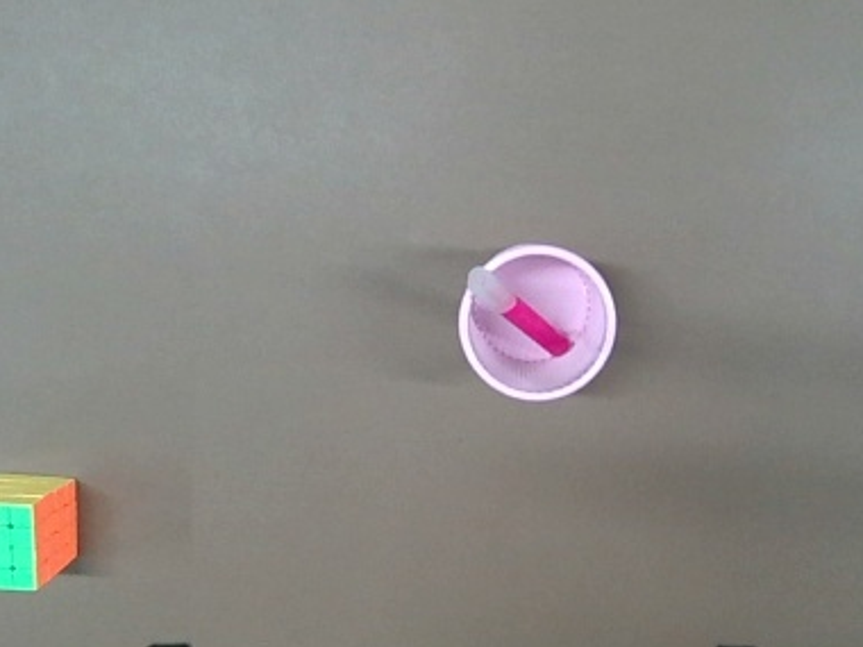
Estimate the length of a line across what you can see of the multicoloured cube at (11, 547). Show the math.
True size ≈ 8.2 cm
Opposite edges: (11, 473), (11, 591)
Size in the image = 591 - 473 = 118 px
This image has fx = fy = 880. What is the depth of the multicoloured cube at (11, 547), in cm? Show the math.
Depth = focal length · true size / size in the image = 880 · 8.2 / 118 = 61.2 cm
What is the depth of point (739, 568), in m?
0.639
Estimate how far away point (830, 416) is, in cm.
61.9
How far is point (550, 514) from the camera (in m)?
0.628
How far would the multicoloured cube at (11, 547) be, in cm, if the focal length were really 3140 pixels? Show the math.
Depth = focal length · true size / size in the image = 3140 · 8.2 / 118 = 218.2 cm
